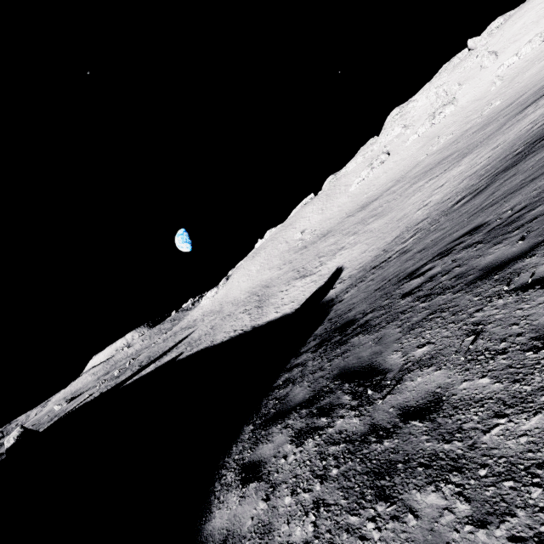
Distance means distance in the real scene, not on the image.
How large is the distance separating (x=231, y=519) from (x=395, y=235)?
26.7 meters

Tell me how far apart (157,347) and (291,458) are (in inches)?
3310

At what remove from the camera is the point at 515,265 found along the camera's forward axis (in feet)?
11.8

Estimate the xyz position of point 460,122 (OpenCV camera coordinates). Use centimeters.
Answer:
(3554, -2816, 5134)

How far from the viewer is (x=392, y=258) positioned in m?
16.8

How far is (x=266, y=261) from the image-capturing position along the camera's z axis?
2926 inches

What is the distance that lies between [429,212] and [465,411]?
22.8 meters

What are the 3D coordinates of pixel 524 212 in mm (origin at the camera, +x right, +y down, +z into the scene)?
(5142, -1219, 5531)

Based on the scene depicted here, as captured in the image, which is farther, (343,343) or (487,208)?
(487,208)

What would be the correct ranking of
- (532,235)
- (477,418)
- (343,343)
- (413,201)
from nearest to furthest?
(477,418) → (532,235) → (343,343) → (413,201)

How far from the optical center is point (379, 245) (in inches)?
1094

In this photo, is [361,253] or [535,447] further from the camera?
[361,253]

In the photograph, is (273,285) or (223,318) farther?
(223,318)

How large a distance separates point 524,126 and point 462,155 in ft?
38.8

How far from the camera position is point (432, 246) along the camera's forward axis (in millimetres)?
9789

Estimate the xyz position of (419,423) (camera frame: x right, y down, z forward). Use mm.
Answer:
(1288, 1325, 2375)

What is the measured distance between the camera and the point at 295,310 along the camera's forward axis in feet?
103

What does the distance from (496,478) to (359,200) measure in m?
67.9

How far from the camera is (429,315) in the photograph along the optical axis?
407cm

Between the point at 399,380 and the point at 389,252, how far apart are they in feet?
61.8

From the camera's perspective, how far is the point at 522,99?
116 ft

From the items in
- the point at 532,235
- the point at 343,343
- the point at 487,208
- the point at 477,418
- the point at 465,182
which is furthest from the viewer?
the point at 465,182

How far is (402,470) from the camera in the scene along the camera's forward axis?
2066 mm
